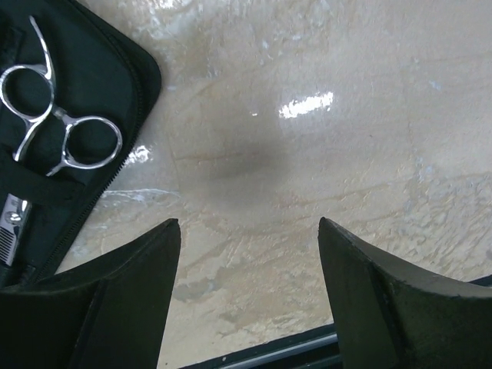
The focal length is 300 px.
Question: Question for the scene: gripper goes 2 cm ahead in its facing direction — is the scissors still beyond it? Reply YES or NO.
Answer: NO.

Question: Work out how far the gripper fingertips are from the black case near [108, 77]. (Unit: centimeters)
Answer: 9.4 cm.

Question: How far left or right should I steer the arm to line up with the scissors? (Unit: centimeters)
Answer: 12.2 cm to the left.

